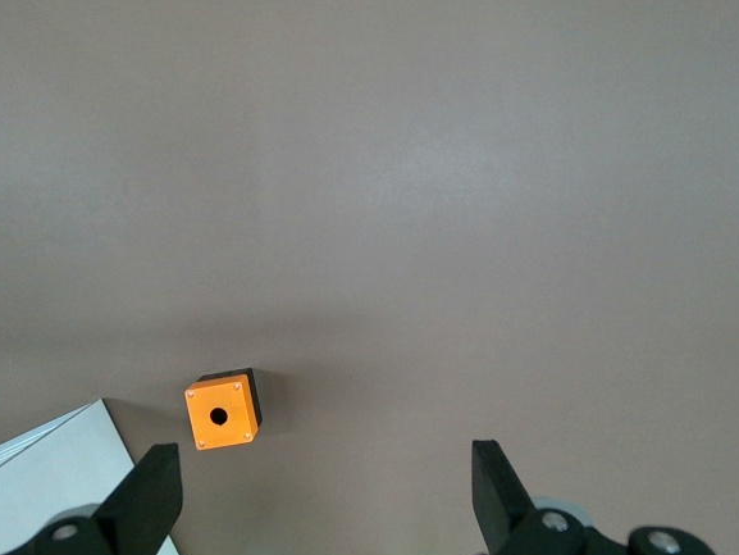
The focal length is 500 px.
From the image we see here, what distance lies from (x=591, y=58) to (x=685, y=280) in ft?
1.021

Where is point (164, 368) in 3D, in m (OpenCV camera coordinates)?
(-0.275, 0.122, 0.659)

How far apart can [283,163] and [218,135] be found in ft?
0.300

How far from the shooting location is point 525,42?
2.029 ft

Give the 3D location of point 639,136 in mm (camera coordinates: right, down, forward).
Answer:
(344, -180, 631)

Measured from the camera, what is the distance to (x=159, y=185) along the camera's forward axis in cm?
63.5

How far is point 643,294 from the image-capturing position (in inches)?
25.69

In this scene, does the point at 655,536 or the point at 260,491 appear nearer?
the point at 655,536

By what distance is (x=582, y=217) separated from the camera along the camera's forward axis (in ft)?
2.106

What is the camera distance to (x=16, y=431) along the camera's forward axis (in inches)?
26.21

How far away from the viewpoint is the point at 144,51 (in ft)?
2.026

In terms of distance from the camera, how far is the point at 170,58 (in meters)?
0.618

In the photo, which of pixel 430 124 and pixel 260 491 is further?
pixel 260 491

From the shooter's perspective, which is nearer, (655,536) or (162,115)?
(655,536)

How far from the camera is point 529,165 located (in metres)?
0.635

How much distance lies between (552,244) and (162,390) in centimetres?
55.3

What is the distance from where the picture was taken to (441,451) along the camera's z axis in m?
0.674

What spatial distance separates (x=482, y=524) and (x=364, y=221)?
20.64 inches

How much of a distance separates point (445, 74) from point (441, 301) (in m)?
0.289

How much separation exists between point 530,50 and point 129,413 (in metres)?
0.708

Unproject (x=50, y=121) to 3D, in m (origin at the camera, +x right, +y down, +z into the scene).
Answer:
(-0.414, -0.203, 0.626)
